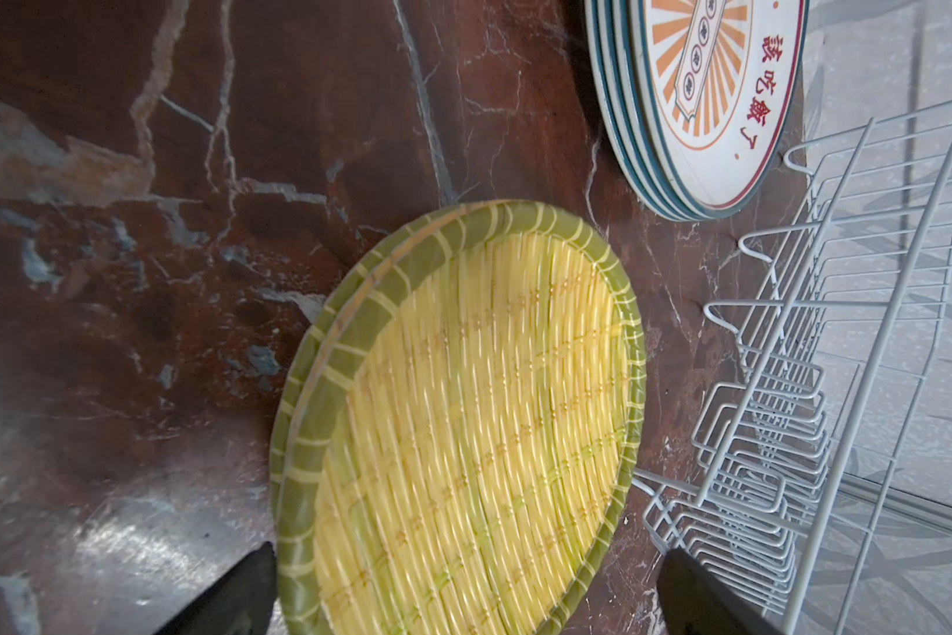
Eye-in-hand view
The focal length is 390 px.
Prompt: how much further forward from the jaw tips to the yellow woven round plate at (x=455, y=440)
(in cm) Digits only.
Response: 6

